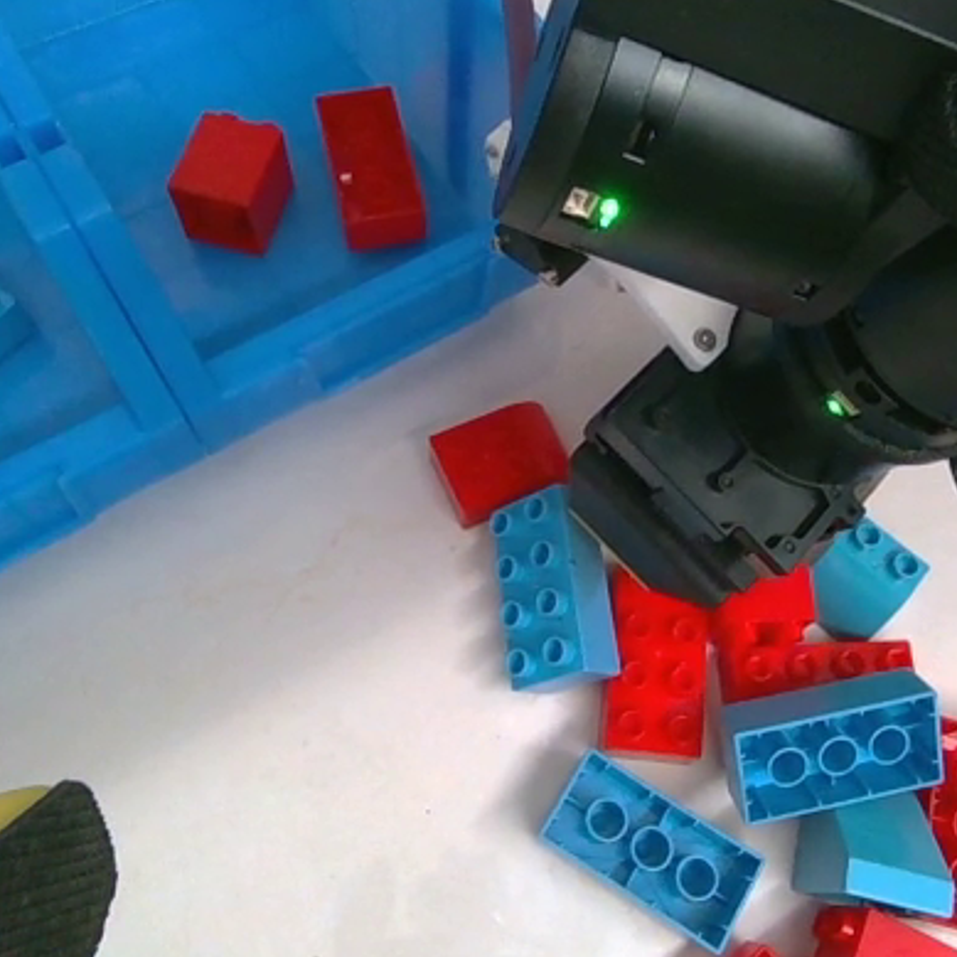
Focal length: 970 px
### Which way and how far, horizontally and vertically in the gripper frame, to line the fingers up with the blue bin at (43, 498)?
Left: 15.9 centimetres; down: 6.1 centimetres

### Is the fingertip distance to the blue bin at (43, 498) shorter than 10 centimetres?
No

